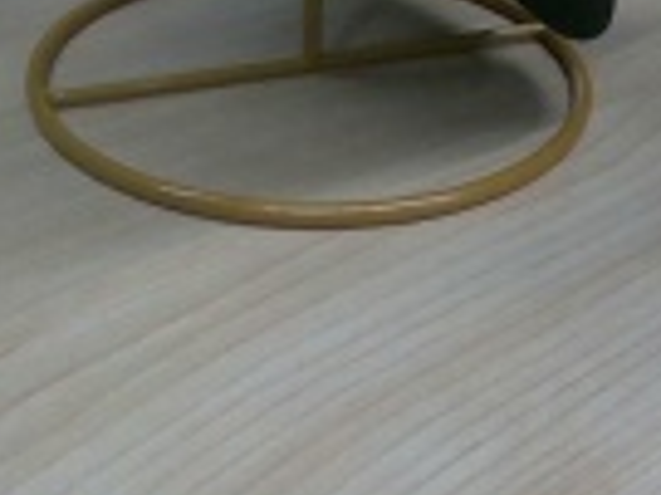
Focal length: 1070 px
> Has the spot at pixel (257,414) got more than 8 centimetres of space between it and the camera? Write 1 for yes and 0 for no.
1
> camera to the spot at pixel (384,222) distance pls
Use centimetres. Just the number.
25.5
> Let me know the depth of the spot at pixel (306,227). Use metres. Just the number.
0.252
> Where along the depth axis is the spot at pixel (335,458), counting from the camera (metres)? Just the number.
0.194
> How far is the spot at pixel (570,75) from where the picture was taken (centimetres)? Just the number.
31.0
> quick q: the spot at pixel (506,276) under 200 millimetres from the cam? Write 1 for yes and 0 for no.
0
